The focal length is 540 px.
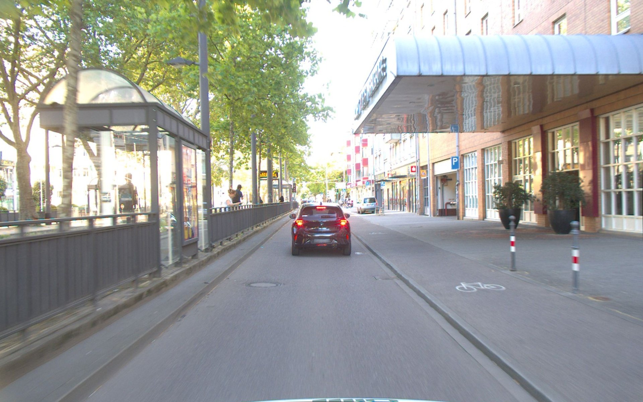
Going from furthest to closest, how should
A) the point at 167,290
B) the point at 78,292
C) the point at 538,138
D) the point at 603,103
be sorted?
1. the point at 538,138
2. the point at 603,103
3. the point at 167,290
4. the point at 78,292

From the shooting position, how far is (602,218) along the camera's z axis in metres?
18.3

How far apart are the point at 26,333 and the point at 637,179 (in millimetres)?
19116

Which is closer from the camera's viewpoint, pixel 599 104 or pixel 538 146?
pixel 599 104

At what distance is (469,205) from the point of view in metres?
33.1

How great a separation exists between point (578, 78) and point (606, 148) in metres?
4.80

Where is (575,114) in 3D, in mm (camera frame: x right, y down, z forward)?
(9018, -2884, 19629)

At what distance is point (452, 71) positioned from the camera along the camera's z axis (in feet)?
46.6

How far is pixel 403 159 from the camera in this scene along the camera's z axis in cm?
5324

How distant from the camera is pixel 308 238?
47.5 feet

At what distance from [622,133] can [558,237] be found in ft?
12.0

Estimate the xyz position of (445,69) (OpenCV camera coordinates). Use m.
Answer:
(3.12, -3.20, 14.21)

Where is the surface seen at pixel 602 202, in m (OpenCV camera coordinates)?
(9.35, 0.14, 18.34)

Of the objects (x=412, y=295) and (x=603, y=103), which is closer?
(x=412, y=295)

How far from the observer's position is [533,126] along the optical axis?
23127mm

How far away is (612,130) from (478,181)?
512 inches

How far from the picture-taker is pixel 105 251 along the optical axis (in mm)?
6176

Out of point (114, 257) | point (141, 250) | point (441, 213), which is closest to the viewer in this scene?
point (114, 257)

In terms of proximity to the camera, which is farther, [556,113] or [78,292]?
[556,113]

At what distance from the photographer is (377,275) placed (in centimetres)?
1156

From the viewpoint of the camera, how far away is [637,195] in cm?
1646

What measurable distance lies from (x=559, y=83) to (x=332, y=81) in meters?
7.75

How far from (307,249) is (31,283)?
33.3 ft
